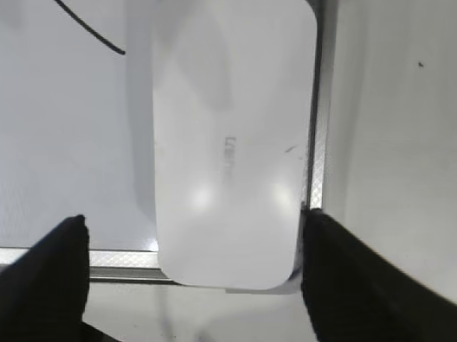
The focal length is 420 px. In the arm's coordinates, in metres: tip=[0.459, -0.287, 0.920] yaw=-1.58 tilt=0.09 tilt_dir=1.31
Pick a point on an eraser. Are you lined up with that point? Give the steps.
Eraser: pixel (230, 135)
Where the gripper would land: (203, 164)
Offset right in the image ~ 0.010 m
Offset up in the image ~ 0.013 m
Image right, in the arm's axes = (cos(yaw), sin(yaw)) = (cos(-1.58), sin(-1.58)) = (-0.009, -1.000)
Image up, in the arm's axes = (-sin(yaw), cos(yaw)) = (1.000, -0.009)
Move = offset right * image right + offset up * image up = 0.010 * (-0.009, -1.000) + 0.013 * (1.000, -0.009) = (0.013, -0.010) m
New position = tip + move = (0.459, -0.287) + (0.013, -0.010) = (0.472, -0.297) m
Distance to move = sqrt(0.013**2 + (-0.010)**2) = 0.016 m
Lined up (within 0.02 m)? 0.016 < 0.02, so yes
